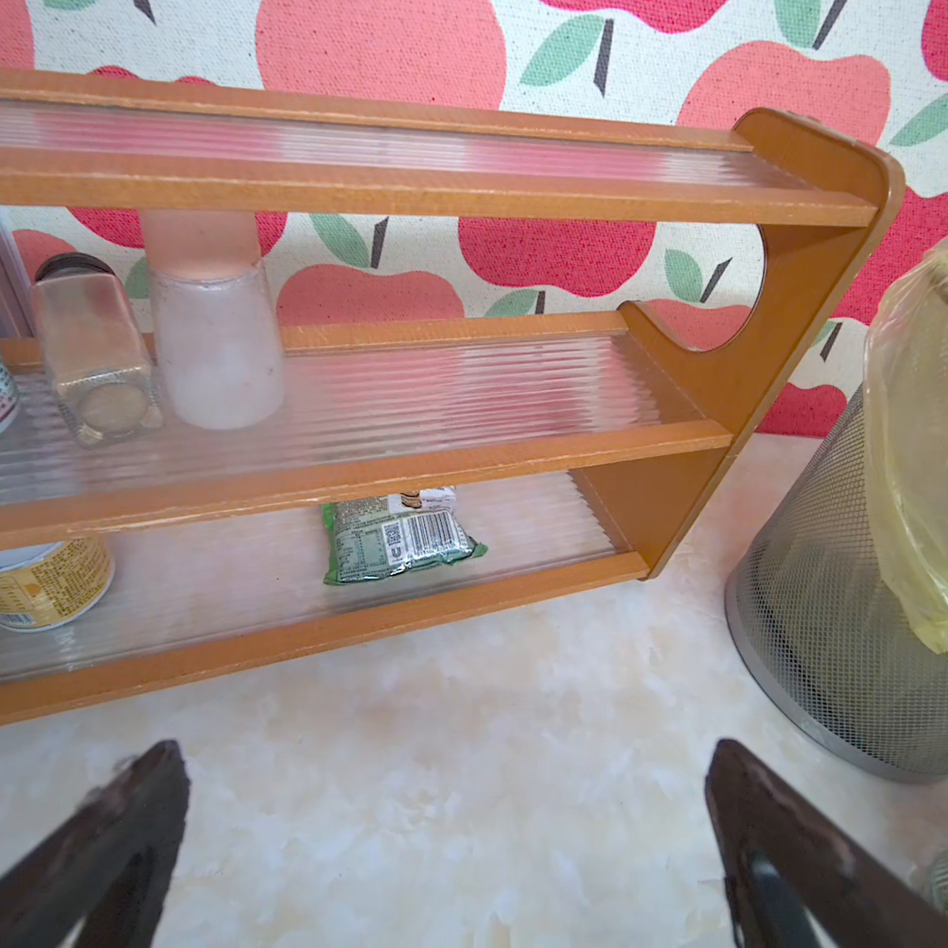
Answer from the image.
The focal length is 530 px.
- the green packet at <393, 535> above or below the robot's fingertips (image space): above
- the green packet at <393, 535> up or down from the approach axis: down
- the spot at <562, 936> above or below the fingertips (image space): below
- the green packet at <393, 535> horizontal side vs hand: left
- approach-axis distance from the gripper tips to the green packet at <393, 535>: 268 mm
